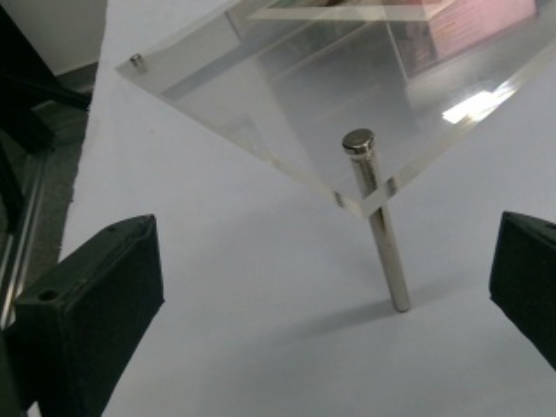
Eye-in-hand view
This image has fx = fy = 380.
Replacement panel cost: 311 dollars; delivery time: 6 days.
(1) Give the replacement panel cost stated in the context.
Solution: The replacement panel costs 311 dollars.
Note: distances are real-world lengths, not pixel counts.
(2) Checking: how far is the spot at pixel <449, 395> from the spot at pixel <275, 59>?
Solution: roughly 20.3 cm
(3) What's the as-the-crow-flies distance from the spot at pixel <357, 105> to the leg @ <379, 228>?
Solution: roughly 10.9 cm
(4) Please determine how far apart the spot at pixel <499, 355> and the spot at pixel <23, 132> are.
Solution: roughly 167.8 cm
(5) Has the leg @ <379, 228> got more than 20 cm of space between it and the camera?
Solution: no
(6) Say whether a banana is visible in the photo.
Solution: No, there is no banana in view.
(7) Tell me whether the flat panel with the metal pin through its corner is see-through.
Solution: Yes, the panel is see-through.
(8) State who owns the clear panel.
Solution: Can't tell from the photo.
